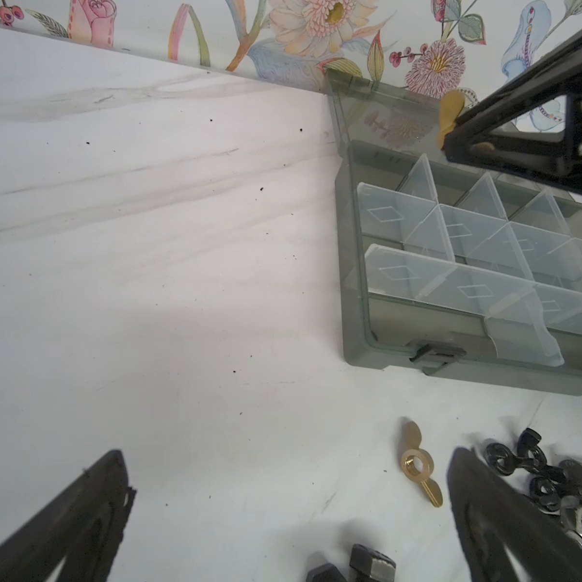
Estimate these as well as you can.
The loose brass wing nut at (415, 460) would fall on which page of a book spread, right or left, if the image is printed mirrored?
left

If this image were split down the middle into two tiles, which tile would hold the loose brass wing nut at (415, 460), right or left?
right

